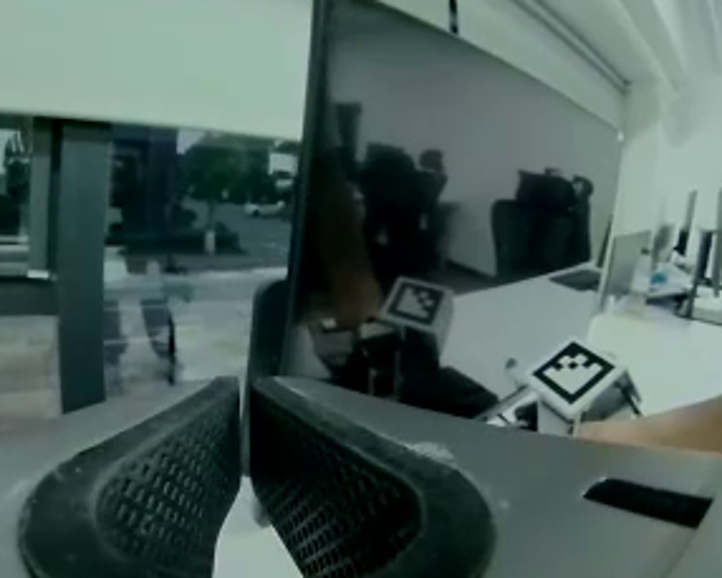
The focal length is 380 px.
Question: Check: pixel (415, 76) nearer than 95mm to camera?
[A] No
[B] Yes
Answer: A

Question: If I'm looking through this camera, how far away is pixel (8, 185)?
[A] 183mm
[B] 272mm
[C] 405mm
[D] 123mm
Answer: C

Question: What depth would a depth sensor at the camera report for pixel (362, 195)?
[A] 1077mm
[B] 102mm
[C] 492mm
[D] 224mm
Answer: D

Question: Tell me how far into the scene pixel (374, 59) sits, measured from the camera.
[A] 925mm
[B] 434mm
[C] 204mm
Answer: C

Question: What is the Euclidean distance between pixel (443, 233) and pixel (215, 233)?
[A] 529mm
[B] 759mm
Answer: A

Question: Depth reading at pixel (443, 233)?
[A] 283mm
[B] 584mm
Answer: A

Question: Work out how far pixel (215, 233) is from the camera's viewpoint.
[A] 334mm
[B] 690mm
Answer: B

